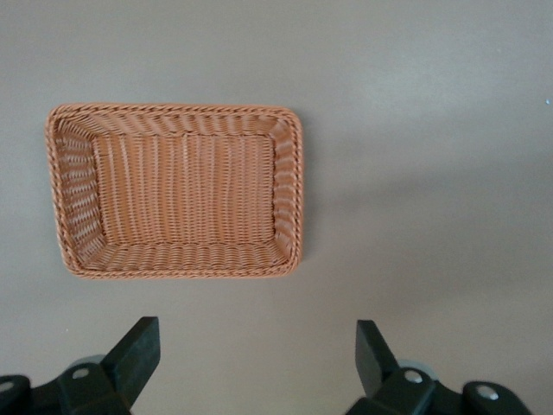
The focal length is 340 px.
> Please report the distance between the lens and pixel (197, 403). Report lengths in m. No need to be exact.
0.61m.
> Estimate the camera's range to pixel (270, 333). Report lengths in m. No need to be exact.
0.59m.
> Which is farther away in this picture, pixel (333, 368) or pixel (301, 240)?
Pixel (333, 368).
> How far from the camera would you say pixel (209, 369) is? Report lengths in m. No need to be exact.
0.59m.
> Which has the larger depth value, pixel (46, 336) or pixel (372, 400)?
Pixel (46, 336).
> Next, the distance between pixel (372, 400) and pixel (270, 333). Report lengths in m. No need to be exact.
0.53m.
